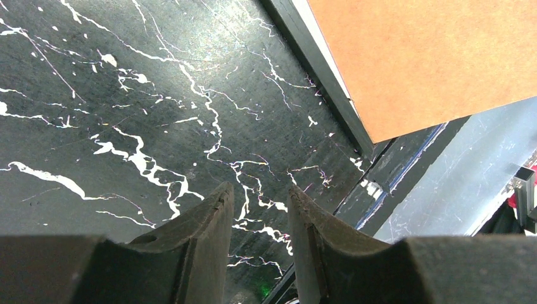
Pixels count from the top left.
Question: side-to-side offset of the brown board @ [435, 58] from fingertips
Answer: Right: 0.154 m.

